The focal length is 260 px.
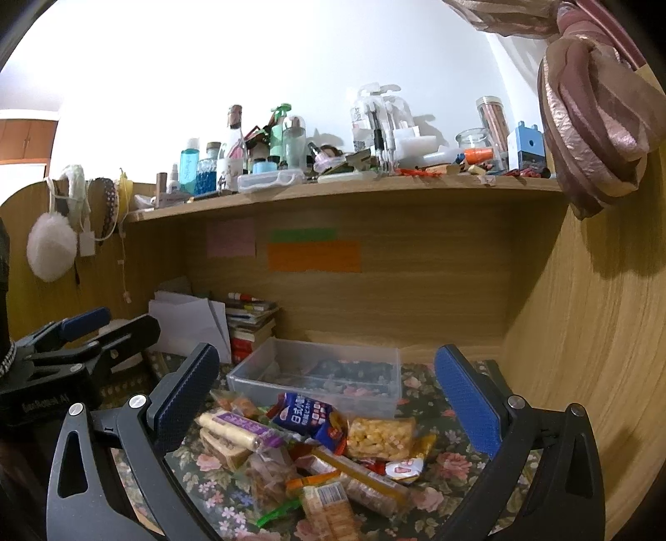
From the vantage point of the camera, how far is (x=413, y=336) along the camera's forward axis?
0.502 meters

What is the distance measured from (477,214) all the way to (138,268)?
71.6 cm

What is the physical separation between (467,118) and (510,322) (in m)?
0.425

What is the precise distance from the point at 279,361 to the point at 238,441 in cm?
27.2

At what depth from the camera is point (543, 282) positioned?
0.289m

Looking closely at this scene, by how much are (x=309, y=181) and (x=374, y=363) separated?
0.359 metres

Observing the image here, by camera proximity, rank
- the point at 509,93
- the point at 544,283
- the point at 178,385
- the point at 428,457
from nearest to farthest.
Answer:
1. the point at 178,385
2. the point at 428,457
3. the point at 544,283
4. the point at 509,93

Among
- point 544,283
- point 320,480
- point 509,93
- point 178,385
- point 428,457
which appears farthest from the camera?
point 509,93

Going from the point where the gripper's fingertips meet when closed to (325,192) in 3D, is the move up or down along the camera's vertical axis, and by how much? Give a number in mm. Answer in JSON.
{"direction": "up", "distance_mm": 133}

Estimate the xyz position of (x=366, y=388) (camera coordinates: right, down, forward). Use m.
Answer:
(0.075, 0.207, 0.441)

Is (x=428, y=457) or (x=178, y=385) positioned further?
(x=428, y=457)

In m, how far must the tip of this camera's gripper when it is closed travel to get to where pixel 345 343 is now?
0.435

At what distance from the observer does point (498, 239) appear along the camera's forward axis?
41.6 cm

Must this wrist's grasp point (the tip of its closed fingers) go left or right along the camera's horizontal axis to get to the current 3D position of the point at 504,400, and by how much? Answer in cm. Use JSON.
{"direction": "right", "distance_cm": 5.7}

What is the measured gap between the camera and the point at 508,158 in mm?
318

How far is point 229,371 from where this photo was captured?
0.449 m

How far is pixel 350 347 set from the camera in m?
0.461

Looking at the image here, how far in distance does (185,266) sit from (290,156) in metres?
0.430

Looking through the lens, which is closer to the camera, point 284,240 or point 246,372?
point 246,372

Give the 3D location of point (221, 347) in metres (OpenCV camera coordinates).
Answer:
(-0.218, 0.148, 0.491)

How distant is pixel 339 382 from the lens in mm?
465

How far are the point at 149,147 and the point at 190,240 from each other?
0.409m

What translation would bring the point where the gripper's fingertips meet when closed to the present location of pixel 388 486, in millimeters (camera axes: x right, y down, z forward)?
(60, 167, 52)

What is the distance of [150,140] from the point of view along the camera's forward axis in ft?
2.067

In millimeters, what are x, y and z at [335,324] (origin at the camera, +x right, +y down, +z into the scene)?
(20, 105, 546)

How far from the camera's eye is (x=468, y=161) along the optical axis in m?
0.266

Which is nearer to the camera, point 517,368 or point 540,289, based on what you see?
point 540,289
